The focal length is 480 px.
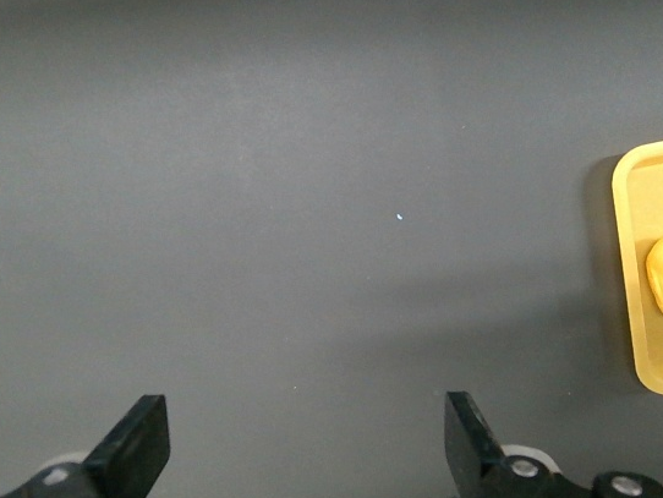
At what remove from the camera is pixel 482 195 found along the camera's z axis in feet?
1.632

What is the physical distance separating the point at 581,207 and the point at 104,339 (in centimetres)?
54.3

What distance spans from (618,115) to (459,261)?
8.68 inches

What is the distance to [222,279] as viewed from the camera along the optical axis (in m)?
0.523

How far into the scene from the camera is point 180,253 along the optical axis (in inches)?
20.56

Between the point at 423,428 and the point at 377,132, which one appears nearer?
the point at 377,132

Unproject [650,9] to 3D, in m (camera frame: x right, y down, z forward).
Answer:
(0.320, -0.241, 0.466)

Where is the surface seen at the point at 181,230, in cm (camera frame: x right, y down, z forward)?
(-16.3, -2.0, 51.9)

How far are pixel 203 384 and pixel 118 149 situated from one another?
276 millimetres

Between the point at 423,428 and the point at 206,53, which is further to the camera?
the point at 423,428

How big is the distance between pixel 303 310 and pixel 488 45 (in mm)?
338

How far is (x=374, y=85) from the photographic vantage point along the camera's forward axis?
19.28 inches

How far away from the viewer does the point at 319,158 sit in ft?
1.647

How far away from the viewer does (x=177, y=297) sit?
0.528 meters

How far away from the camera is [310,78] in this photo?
0.492 meters

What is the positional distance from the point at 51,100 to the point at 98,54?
72 millimetres

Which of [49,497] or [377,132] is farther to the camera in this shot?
[377,132]

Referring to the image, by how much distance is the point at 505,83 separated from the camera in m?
0.482

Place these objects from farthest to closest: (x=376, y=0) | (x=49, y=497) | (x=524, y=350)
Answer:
1. (x=524, y=350)
2. (x=376, y=0)
3. (x=49, y=497)

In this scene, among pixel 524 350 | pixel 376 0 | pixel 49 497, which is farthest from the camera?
pixel 524 350

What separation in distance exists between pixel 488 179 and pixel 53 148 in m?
0.470

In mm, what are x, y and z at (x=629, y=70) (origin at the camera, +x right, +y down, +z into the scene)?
(304, -182, 474)

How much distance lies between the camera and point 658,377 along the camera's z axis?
488 mm
